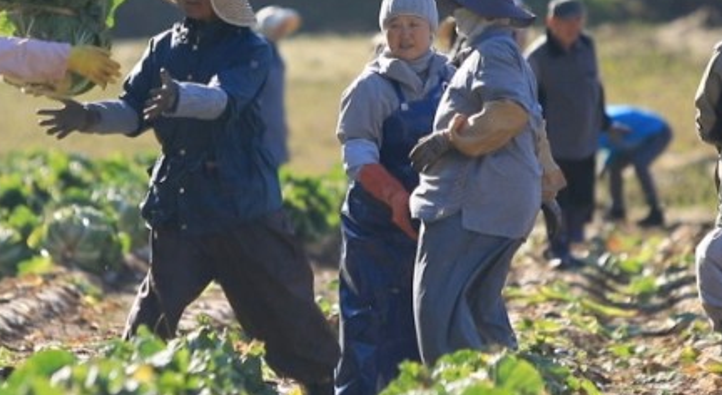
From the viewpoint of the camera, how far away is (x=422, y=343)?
57.7ft

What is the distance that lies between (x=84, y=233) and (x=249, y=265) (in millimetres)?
11390

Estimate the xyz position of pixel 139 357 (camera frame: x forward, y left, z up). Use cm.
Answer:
(1502, 65, -46)

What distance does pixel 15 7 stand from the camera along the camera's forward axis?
18.1 metres

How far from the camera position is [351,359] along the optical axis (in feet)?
62.1

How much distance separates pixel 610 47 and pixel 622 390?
40370mm

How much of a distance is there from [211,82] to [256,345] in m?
1.29

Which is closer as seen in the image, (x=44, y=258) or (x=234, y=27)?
(x=234, y=27)

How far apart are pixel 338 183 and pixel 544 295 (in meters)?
8.61

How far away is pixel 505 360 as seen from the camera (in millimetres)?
15181

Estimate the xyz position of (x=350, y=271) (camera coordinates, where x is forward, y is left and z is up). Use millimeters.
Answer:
(19018, 40, -274)

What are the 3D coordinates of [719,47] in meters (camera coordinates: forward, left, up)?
(18.49, -1.28, 0.54)

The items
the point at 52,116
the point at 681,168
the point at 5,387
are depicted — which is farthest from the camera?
the point at 681,168

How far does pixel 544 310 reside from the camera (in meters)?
26.7

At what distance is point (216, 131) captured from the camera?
1756cm

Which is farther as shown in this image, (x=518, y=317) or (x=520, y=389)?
(x=518, y=317)

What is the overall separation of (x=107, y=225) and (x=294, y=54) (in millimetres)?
34018

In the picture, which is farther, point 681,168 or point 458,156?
point 681,168

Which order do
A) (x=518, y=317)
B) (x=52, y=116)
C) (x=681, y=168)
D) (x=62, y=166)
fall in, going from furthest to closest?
1. (x=681, y=168)
2. (x=62, y=166)
3. (x=518, y=317)
4. (x=52, y=116)

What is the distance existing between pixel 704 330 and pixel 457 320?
7221 mm

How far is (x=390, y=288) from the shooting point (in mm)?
18895

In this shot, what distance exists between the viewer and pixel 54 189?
34.0 m

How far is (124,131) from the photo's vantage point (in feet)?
56.9
